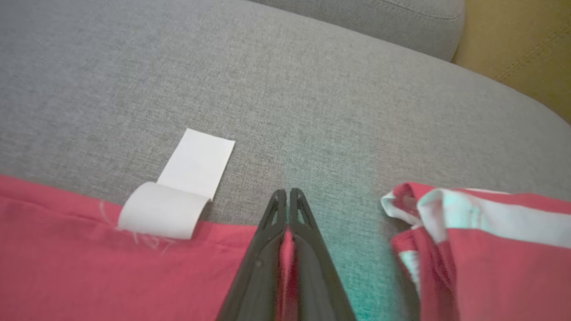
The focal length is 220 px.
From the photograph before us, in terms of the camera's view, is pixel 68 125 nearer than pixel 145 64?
Yes

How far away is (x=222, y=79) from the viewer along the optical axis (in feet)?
0.447

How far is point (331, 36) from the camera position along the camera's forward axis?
7.39 inches

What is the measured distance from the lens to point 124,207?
0.268 feet

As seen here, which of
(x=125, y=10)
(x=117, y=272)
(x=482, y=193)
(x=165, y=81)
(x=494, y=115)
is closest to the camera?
(x=117, y=272)

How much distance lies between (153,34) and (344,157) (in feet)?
0.470

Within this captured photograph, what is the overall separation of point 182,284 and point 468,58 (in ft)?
1.478

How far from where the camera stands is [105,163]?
0.100 meters

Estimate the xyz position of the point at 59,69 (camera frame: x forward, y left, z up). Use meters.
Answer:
(0.119, 0.123, 0.050)

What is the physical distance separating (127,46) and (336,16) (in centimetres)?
25.7

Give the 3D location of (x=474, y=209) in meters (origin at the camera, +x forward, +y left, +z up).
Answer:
(0.079, -0.070, -0.018)

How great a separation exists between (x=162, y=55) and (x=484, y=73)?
405 mm

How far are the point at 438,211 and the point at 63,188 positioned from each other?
0.154 m

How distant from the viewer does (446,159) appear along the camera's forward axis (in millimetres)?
142

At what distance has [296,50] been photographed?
0.541 ft

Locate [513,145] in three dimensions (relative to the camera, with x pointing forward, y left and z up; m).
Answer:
(0.168, -0.178, 0.012)

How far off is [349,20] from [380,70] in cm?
16.8

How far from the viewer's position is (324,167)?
4.73 inches

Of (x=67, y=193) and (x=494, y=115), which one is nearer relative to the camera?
(x=67, y=193)

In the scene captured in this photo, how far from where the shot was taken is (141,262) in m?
0.079

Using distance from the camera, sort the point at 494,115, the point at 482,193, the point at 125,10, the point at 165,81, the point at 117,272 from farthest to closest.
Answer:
the point at 494,115
the point at 125,10
the point at 165,81
the point at 482,193
the point at 117,272

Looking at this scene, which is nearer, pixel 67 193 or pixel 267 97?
pixel 67 193

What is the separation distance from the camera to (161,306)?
73 mm
